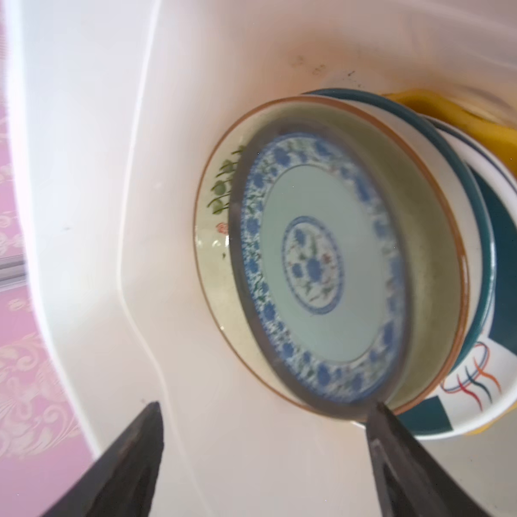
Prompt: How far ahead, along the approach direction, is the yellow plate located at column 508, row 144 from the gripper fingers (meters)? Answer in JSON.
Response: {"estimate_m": 0.070}

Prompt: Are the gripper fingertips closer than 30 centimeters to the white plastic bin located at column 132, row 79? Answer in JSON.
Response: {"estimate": true}

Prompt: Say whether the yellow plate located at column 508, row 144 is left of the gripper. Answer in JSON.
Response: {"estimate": false}

